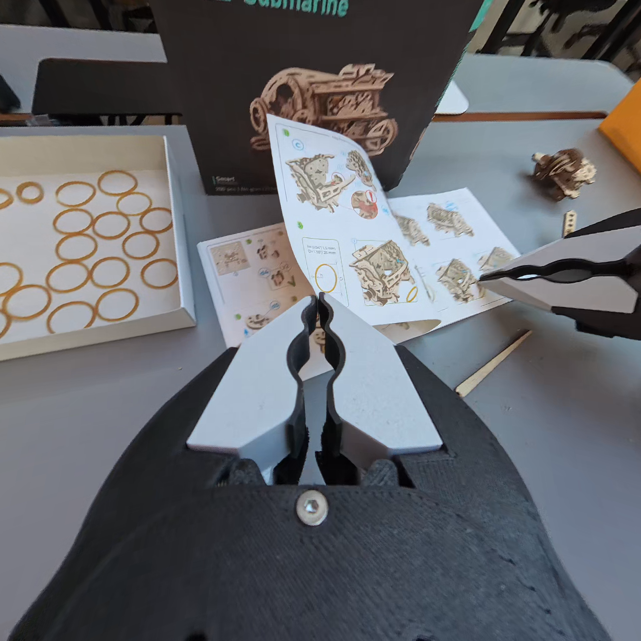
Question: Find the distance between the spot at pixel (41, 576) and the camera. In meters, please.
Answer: 0.139 m

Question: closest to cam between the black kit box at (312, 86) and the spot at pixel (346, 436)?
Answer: the spot at pixel (346, 436)

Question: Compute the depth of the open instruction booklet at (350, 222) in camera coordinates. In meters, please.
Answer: 0.180 m

